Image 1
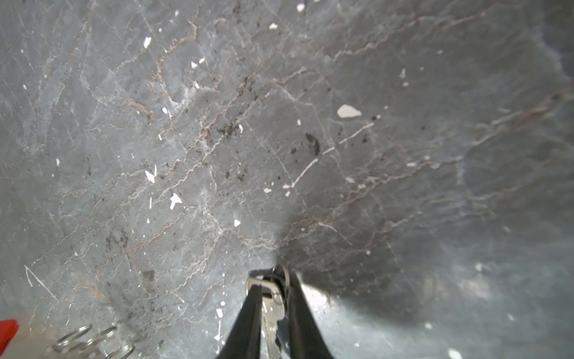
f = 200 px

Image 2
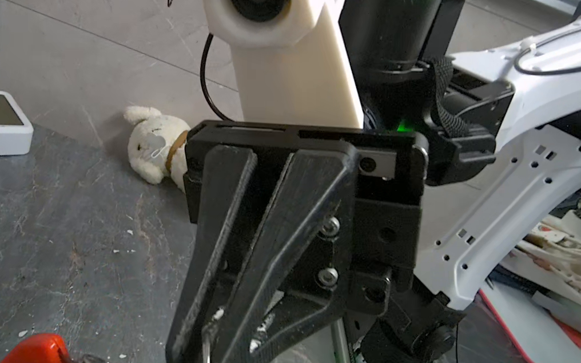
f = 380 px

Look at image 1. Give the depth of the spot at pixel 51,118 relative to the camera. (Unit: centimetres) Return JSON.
{"value_cm": 16.8}
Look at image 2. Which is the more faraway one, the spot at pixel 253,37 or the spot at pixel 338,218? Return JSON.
{"value": "spot at pixel 338,218"}
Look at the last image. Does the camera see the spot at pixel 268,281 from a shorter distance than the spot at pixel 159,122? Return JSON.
{"value": true}
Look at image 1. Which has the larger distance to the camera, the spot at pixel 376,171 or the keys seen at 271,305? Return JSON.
{"value": "keys seen at 271,305"}
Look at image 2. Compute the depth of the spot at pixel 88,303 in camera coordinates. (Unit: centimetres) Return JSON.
{"value_cm": 41.4}
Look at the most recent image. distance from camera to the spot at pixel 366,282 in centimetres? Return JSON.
{"value_cm": 16.5}
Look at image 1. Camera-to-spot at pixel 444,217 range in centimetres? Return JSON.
{"value_cm": 7.8}
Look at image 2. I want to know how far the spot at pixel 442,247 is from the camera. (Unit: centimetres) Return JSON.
{"value_cm": 45.7}
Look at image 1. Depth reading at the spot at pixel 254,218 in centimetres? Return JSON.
{"value_cm": 10.9}
